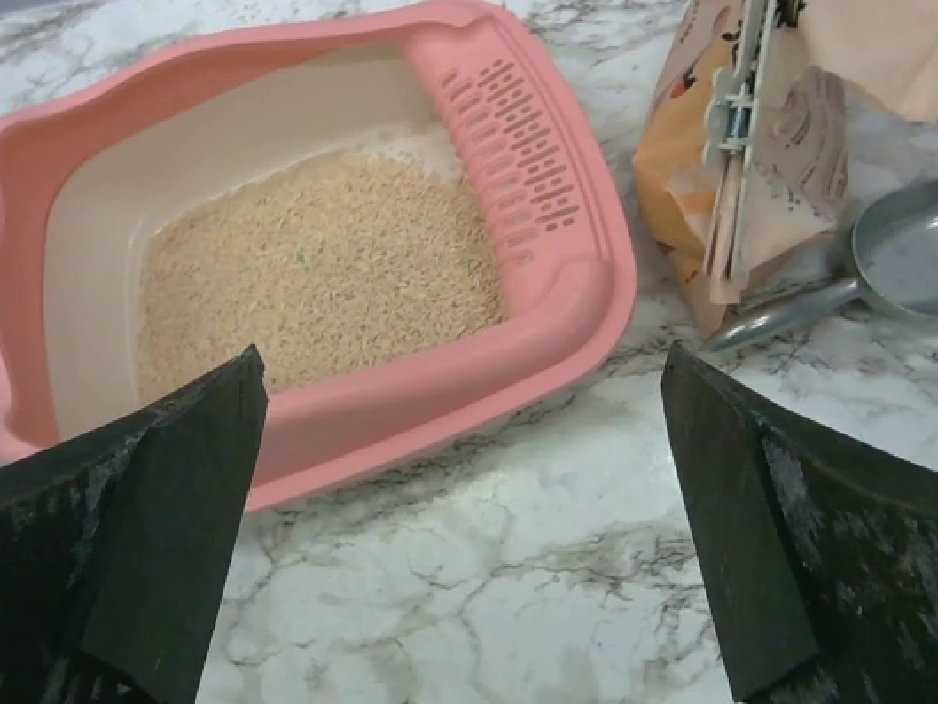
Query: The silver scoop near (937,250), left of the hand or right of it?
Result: My answer: right.
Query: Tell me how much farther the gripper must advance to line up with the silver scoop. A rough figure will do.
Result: 20 centimeters more.
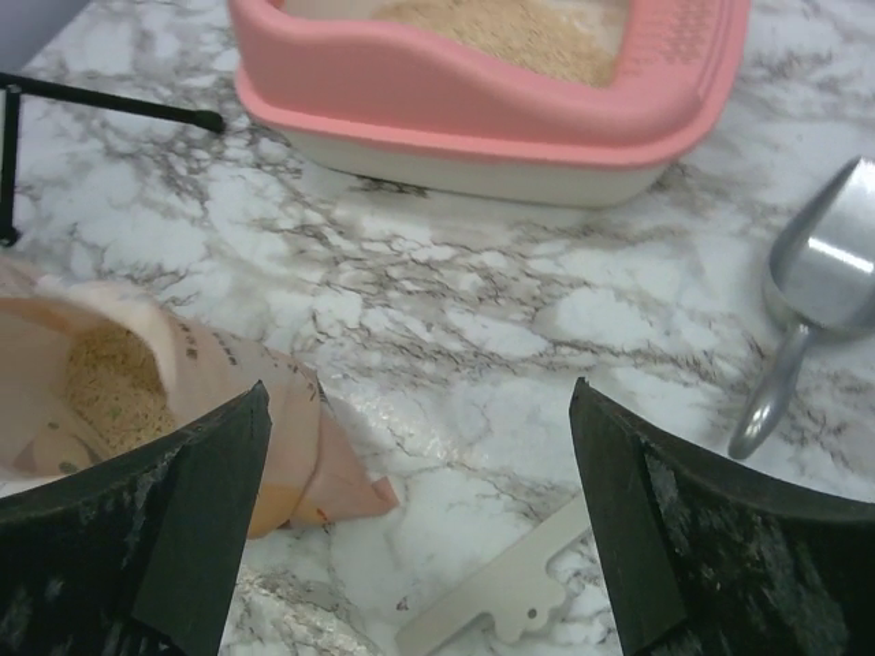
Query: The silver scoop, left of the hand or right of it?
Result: My answer: right.
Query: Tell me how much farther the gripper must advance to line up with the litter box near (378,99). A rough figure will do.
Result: 26 centimeters more.
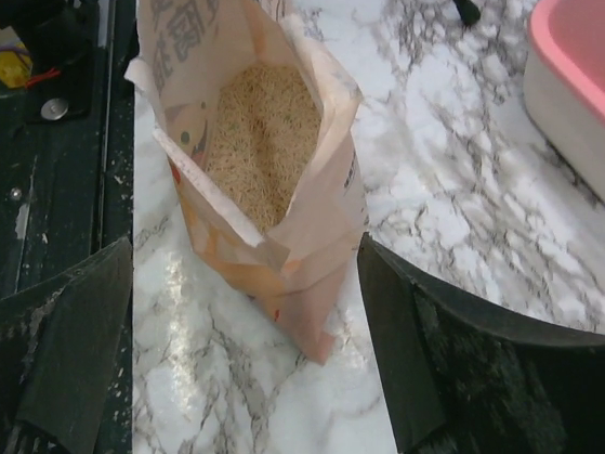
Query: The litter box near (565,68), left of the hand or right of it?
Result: My answer: right.
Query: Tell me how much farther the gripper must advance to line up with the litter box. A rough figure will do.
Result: 18 centimeters more.
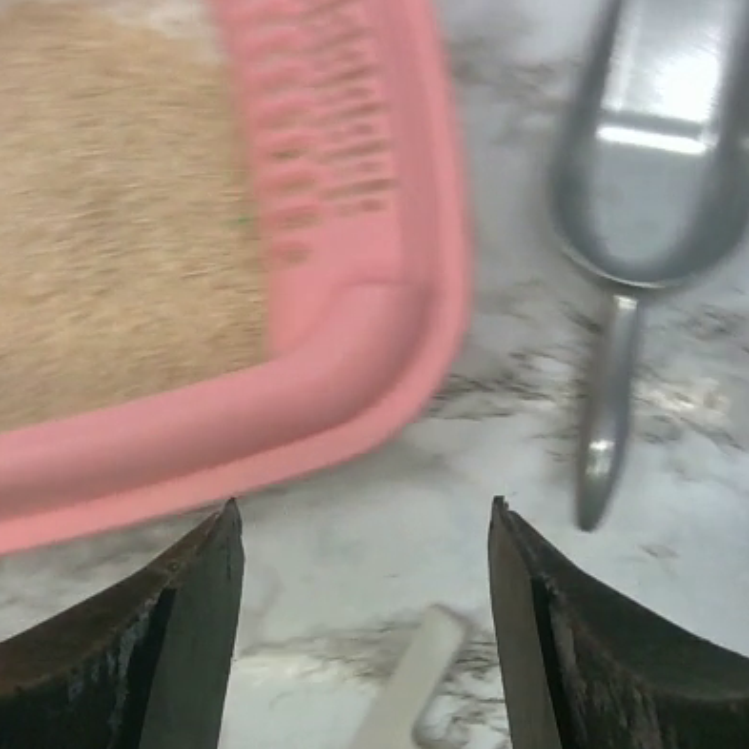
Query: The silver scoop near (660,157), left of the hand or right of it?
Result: My answer: right.
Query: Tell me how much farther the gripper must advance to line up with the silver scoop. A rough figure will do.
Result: 21 centimeters more.
